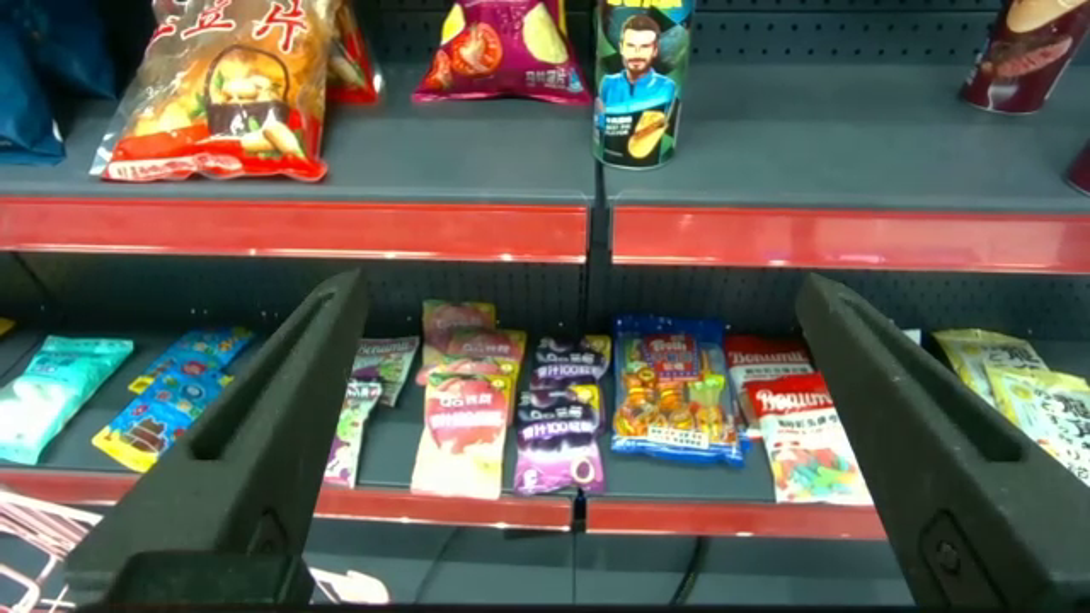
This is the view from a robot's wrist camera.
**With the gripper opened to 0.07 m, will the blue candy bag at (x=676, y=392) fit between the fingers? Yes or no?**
no

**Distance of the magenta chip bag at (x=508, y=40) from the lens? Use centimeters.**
49.0

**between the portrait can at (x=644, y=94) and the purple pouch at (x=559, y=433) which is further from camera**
purple pouch

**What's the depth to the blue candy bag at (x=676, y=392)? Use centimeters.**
74.1

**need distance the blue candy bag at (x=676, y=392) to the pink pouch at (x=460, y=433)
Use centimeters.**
28.9

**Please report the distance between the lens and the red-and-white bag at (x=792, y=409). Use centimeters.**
72.0

